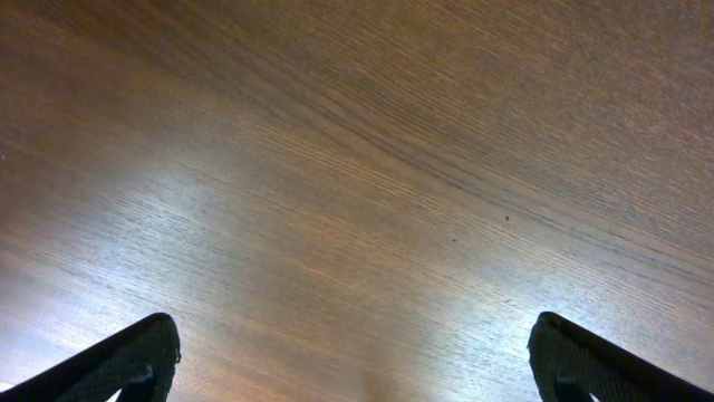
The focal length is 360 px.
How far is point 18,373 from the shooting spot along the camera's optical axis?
1.188 feet

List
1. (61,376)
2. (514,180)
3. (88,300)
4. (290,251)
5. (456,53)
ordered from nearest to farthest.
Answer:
(61,376) < (456,53) < (514,180) < (290,251) < (88,300)

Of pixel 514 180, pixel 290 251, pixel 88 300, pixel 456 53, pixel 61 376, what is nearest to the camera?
pixel 61 376

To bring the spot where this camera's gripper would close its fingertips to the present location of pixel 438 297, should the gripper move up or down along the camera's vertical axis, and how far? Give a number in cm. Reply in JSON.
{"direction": "down", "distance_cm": 4.0}

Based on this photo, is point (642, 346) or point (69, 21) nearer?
point (69, 21)

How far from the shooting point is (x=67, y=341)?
0.337m

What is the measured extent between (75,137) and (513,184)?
30.7cm

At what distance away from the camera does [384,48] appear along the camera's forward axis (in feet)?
0.704

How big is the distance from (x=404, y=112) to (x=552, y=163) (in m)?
0.101

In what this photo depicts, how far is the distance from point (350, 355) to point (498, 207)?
6.89 inches

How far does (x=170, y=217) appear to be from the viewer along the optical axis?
27.3 cm

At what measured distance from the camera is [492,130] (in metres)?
0.227

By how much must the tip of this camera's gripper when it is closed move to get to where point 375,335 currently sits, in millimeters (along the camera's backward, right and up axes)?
(-203, 15, -76)

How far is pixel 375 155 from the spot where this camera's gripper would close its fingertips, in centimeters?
15.9

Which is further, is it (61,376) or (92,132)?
(92,132)

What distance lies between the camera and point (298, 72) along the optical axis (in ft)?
0.737

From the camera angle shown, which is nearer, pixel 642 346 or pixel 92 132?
pixel 92 132

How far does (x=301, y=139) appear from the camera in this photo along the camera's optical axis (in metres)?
0.241

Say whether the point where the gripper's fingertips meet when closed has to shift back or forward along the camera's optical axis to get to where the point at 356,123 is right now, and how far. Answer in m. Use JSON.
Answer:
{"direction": "forward", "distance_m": 0.138}

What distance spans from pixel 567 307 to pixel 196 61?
12.29 inches

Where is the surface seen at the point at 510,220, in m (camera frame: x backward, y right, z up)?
(-0.249, 0.105, -0.013)

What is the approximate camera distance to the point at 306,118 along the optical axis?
23.5 centimetres

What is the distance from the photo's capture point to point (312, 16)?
21.2 cm

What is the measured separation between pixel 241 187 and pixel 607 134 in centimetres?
24.2

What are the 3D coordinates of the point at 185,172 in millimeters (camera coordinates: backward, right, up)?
(-258, -123, 21)

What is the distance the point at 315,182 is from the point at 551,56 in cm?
16.4

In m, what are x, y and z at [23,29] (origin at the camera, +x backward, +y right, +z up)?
(-0.231, -0.214, 0.111)
